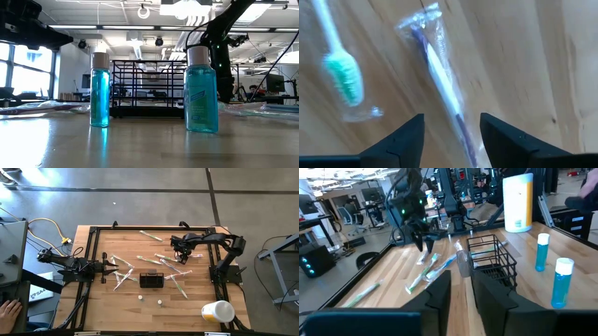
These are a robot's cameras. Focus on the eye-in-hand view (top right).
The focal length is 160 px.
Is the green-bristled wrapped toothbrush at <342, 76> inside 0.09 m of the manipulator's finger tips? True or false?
True
